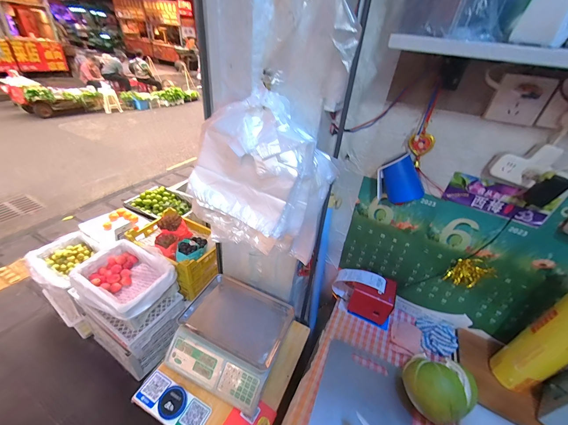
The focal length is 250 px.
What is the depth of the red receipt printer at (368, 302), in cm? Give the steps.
Endpoints: (348, 301), (395, 301)
Physical span ≈ 15.8 cm
Span in the image = 395 - 348 = 47 px
Depth = focal length · physical span / span in the image = 250 · 15.8 / 47 = 84.0 cm
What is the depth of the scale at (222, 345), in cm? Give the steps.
Endpoints: (253, 287), (205, 389)
Physical span ≈ 38.2 cm
Span in the image = √((253 - 205)² + (389 - 287)²) = 113 px
Depth = focal length · physical span / span in the image = 250 · 38.2 / 113 = 84.5 cm
